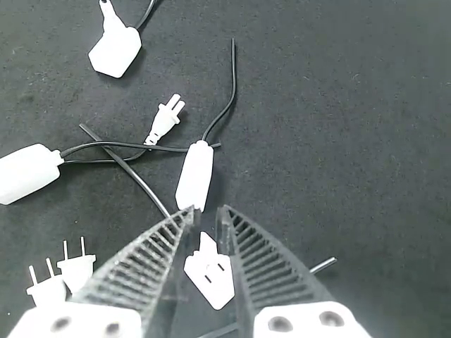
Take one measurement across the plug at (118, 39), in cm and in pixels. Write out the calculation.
Actual size ≈ 3.7 cm
Opposite edges: (102, 36), (141, 45)
Apparent size = √((141 - 102)² + (45 - 36)²) = 40 px
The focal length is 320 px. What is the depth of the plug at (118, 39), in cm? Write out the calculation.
Depth = focal length × actual size / apparent size = 320 × 3.7 / 40 = 29.6 cm
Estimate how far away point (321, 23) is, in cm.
32.6
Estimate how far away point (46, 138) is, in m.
0.279
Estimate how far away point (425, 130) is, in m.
0.279
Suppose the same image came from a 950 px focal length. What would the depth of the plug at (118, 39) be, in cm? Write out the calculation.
Depth = focal length × actual size / apparent size = 950 × 3.7 / 40 = 87.9 cm
